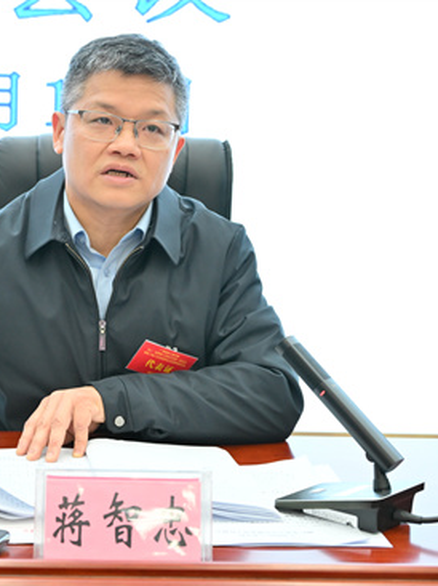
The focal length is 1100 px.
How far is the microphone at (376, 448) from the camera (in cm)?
130.1
